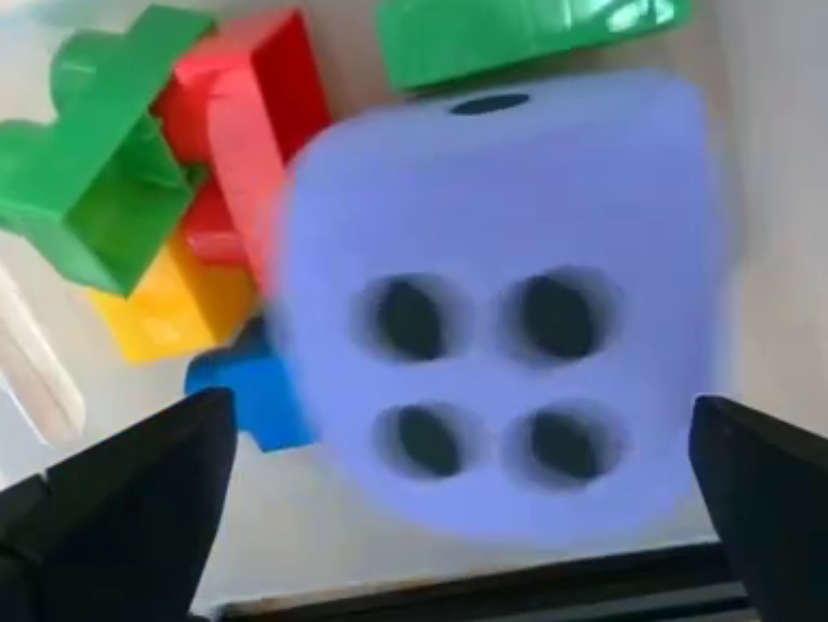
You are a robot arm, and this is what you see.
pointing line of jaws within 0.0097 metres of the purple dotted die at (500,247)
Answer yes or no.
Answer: No.
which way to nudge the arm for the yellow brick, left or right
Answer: Left.
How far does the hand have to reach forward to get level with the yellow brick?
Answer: 0.060 metres.
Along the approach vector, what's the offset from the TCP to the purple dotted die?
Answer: 0.015 metres.
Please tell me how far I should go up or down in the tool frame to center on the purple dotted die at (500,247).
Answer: 0.023 metres up.
